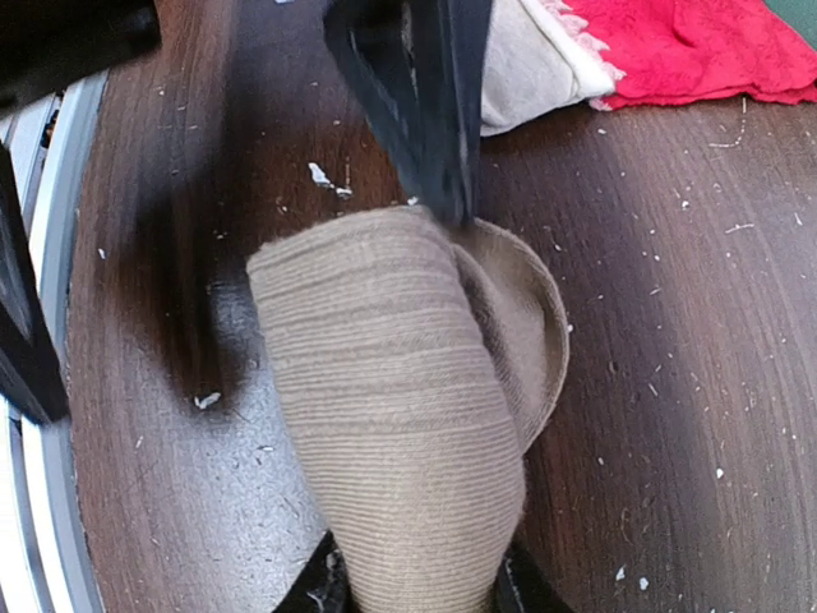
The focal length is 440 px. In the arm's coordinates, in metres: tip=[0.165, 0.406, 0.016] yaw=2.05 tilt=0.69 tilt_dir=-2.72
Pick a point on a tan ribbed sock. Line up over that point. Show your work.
Tan ribbed sock: at (415, 337)
Where the gripper would land: (421, 537)
Offset right in the picture: about -0.002 m
Offset up in the picture: about 0.041 m
Picture right, in the arm's axes = (cos(yaw), sin(yaw)) = (cos(2.05), sin(2.05)) = (-0.461, 0.887)
Picture up, in the arm's axes = (-sin(yaw), cos(yaw)) = (-0.887, -0.461)
Move = offset right * picture right + offset up * picture up = -0.002 * (-0.461, 0.887) + 0.041 * (-0.887, -0.461) = (-0.035, -0.021) m
Target = tip + move = (0.165, 0.406) + (-0.035, -0.021) = (0.130, 0.385) m
Distance to move = sqrt((-0.035)^2 + (-0.021)^2) = 0.041 m
Lined up already (within 0.02 m)? 0.041 >= 0.02, so no
